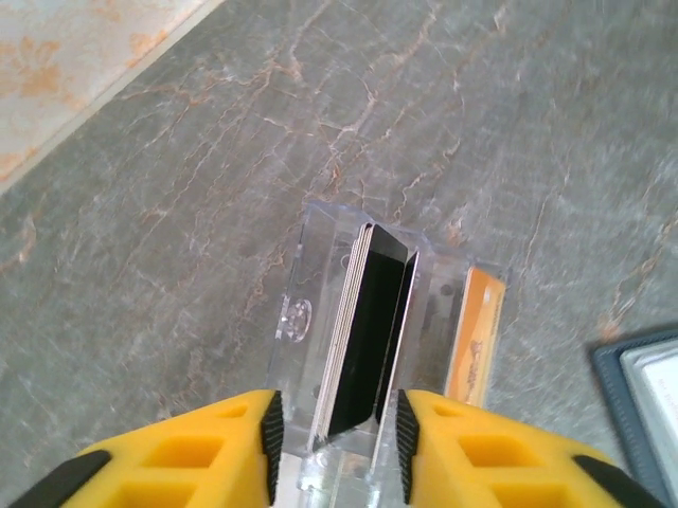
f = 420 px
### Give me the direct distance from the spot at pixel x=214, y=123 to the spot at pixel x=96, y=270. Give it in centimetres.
13.5

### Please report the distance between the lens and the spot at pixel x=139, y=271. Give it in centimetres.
29.1

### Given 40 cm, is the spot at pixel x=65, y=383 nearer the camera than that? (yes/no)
Yes.

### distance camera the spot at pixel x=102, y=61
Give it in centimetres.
30.9

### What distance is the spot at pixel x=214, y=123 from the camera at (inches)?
11.7

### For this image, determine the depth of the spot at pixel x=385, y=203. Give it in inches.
10.5

